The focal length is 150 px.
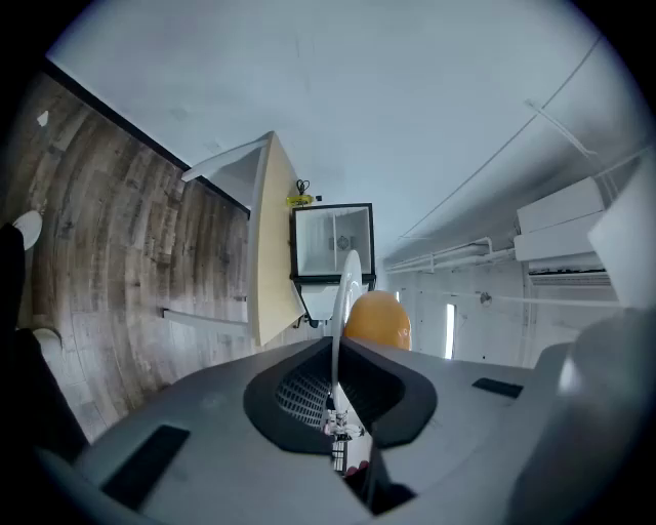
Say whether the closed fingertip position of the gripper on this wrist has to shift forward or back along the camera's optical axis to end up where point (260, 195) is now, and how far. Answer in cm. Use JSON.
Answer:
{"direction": "forward", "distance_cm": 44.3}

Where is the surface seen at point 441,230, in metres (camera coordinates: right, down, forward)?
(1.709, -0.481, 2.075)

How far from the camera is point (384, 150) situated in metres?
0.745

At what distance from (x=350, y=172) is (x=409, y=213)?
1.001m

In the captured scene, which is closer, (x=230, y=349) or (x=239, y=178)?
(x=239, y=178)

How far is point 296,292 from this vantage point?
941 millimetres

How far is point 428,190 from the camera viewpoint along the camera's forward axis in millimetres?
1108

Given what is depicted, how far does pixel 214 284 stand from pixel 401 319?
1.386 meters

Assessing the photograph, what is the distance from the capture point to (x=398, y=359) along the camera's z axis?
70 mm

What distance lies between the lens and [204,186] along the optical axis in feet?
3.077

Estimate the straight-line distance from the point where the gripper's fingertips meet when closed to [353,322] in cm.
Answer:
1.4

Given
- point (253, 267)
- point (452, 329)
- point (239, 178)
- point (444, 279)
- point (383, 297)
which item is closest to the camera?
point (383, 297)

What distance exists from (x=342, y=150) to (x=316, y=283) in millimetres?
764

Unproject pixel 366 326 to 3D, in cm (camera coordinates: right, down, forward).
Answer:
(2.8, 5.1, 11.4)

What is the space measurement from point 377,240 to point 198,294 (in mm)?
2718

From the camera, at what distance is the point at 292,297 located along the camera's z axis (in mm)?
863

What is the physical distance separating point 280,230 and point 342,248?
43.7cm

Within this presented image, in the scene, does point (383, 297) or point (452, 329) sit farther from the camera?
point (452, 329)

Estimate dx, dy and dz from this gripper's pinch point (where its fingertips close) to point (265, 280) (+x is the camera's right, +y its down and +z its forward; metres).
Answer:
(-0.261, 0.022, 0.465)

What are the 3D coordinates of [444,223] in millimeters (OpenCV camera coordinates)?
(1528, -515, 1779)

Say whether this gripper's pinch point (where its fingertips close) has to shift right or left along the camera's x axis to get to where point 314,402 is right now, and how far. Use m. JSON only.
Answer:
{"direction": "left", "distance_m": 0.019}

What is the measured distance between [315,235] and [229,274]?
0.892 meters

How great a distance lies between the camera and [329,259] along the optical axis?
1029 millimetres

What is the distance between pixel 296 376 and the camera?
6.8 centimetres

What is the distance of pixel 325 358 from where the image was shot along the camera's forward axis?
93 mm

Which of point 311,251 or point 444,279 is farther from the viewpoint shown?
point 444,279

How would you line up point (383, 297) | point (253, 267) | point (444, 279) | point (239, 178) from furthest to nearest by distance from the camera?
point (444, 279)
point (239, 178)
point (253, 267)
point (383, 297)
